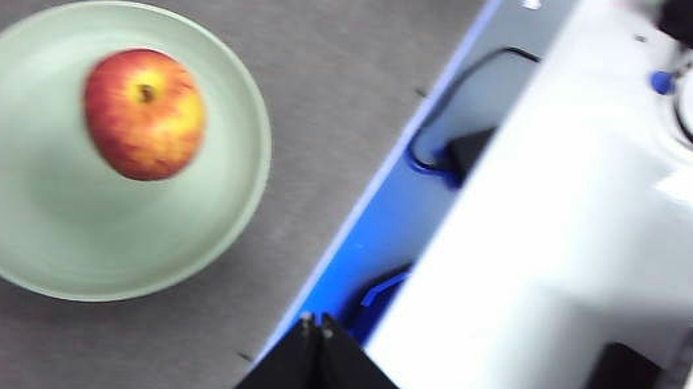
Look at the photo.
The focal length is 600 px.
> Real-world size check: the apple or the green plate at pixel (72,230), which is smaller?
apple
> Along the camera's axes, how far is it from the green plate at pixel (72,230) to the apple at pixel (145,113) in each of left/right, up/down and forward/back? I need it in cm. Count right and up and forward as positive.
5.8, 6.7, -4.4
